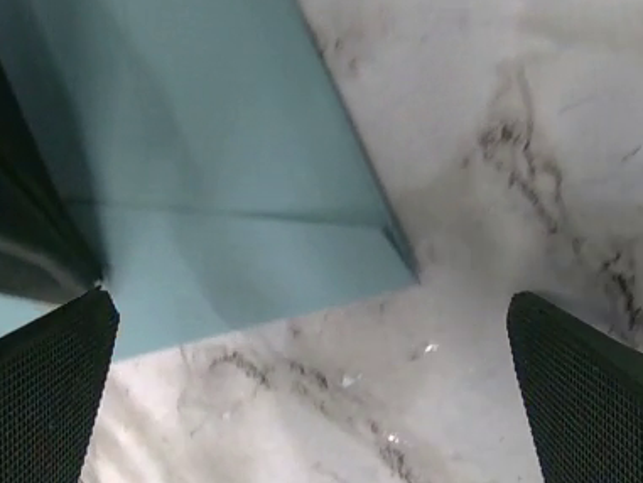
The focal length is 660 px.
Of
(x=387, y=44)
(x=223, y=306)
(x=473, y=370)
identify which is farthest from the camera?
(x=223, y=306)

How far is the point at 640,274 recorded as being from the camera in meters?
0.137

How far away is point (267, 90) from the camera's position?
0.152 meters

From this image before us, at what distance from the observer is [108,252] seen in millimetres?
193

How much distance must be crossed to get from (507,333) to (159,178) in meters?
0.096

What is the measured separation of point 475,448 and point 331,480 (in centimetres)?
4.8

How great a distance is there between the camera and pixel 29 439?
11.1 centimetres

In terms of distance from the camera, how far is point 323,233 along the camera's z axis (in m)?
0.162

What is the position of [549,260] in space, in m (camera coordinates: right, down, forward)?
(0.050, 0.004, 0.144)

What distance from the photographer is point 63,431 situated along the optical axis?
0.124 m

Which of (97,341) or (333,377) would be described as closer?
(97,341)

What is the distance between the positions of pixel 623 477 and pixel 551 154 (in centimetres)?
6.6

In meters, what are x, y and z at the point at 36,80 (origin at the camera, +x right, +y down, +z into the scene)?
(-0.076, -0.043, 0.176)

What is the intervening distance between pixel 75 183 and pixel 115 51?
0.138 feet

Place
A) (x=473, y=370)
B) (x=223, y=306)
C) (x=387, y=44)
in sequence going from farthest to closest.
1. (x=223, y=306)
2. (x=473, y=370)
3. (x=387, y=44)

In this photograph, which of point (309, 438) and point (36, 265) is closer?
point (36, 265)

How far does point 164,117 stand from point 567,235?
10.0 centimetres

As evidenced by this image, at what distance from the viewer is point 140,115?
6.60 inches

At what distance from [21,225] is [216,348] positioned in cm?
6.5

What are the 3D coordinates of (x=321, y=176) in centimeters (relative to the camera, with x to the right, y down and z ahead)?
(0.0, -1.5, 15.6)

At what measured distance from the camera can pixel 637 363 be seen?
99 millimetres

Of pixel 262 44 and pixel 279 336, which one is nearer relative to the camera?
pixel 262 44

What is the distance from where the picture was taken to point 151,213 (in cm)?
18.0
